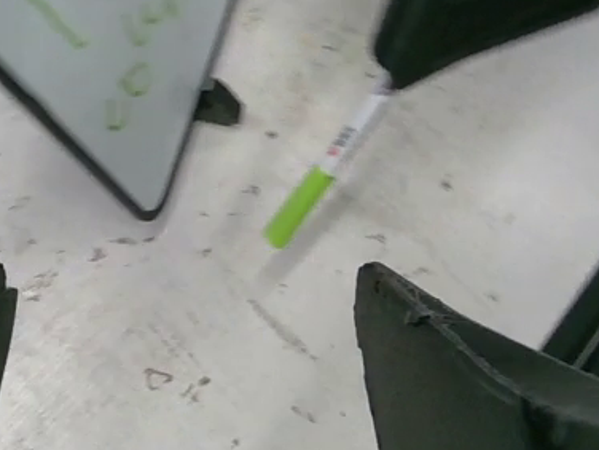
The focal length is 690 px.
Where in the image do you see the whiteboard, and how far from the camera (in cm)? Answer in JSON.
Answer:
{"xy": [142, 147], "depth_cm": 32.6}

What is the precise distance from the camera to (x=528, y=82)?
46.0 cm

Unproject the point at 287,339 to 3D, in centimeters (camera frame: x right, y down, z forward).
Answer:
(-0.8, 6.1, 37.6)

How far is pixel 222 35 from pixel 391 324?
0.329m

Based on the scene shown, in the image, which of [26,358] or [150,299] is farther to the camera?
[150,299]

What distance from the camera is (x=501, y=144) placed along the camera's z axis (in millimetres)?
442

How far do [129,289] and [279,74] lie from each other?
0.159 m

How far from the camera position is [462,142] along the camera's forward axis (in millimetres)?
436

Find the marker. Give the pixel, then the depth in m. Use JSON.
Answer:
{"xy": [322, 179], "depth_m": 0.312}

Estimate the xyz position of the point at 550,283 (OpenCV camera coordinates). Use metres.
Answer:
(0.143, 0.033, 0.424)

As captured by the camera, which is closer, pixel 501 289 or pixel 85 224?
pixel 85 224

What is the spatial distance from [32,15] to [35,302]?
171mm

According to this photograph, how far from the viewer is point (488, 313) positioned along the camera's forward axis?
40.9cm

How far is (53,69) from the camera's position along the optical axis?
248 millimetres

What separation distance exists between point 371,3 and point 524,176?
144 mm

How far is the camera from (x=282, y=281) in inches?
15.13

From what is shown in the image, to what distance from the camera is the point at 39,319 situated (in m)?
0.347

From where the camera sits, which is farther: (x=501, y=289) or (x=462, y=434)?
(x=501, y=289)

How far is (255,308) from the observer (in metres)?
0.376
